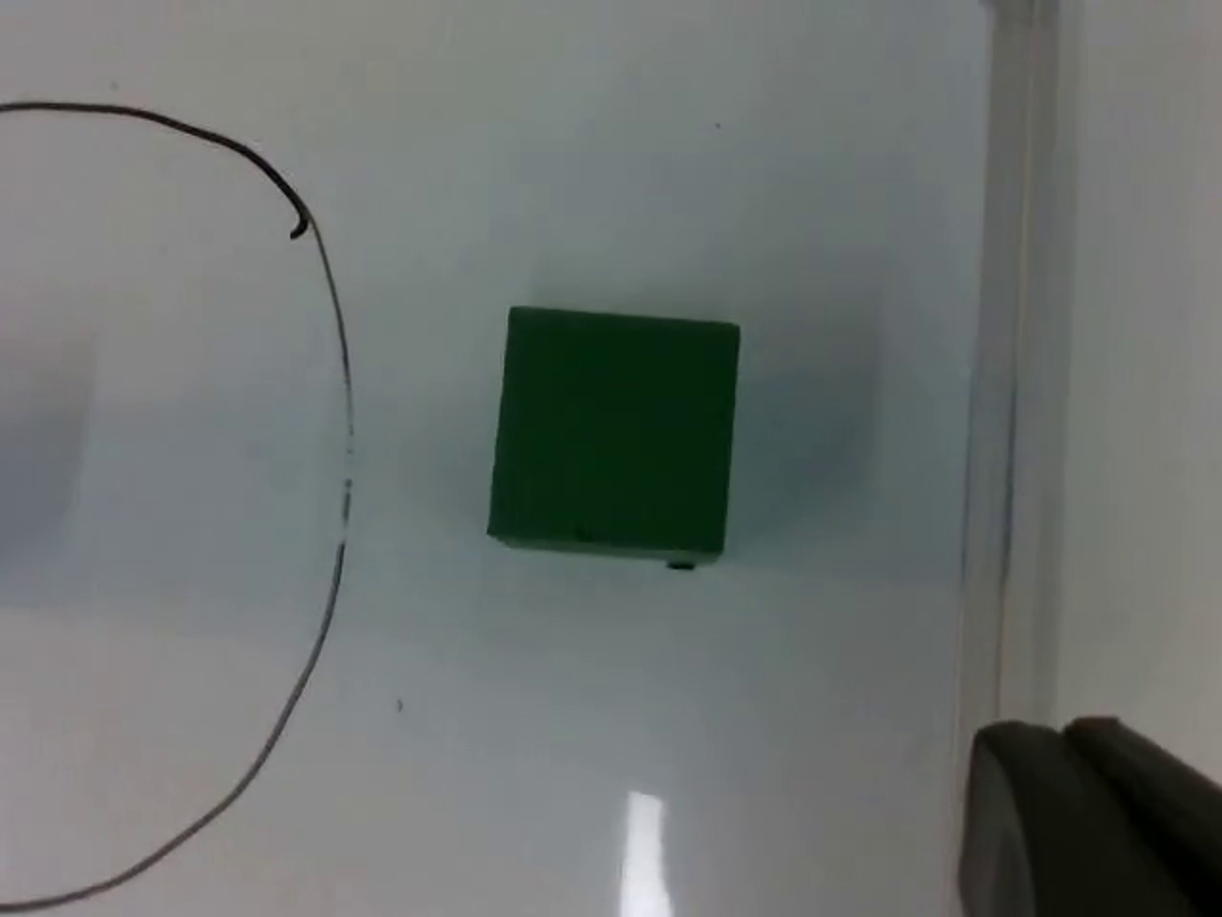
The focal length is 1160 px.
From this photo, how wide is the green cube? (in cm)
4.9 centimetres.
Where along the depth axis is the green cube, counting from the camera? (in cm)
24.5 centimetres.
